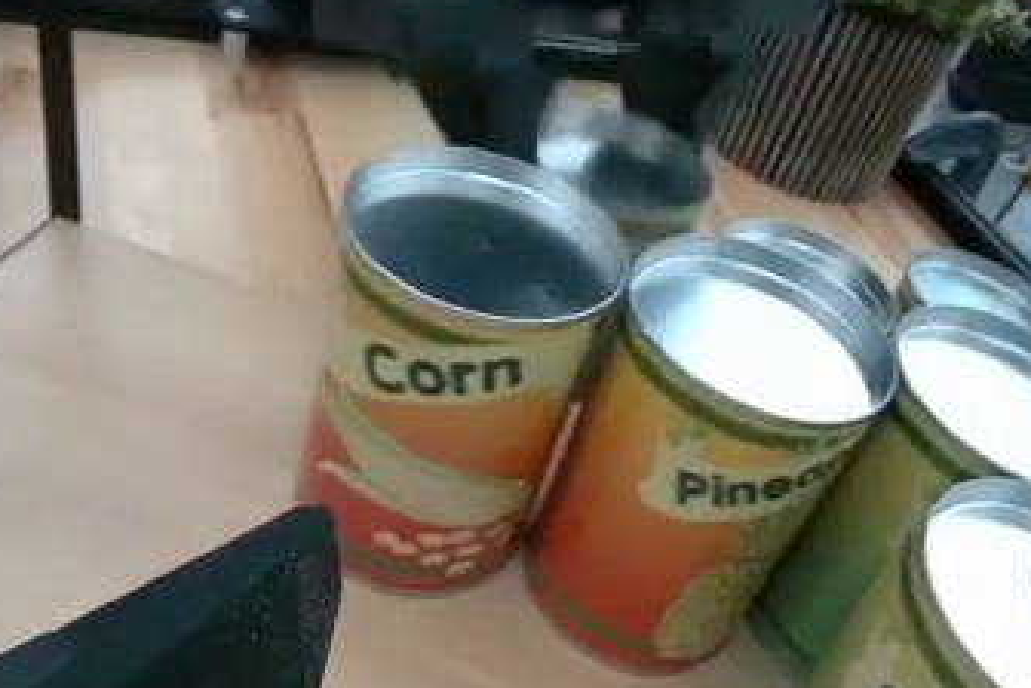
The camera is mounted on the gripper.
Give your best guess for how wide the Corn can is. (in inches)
2.3
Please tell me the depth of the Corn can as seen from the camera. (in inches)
8.6
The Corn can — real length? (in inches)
4.6
